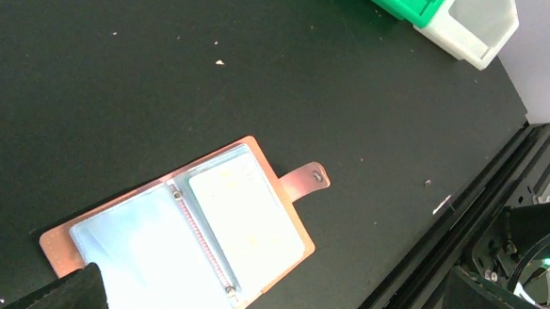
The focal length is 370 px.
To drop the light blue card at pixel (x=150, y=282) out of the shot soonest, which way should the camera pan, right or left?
right
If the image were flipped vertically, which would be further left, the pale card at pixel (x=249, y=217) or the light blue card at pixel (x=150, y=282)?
the light blue card
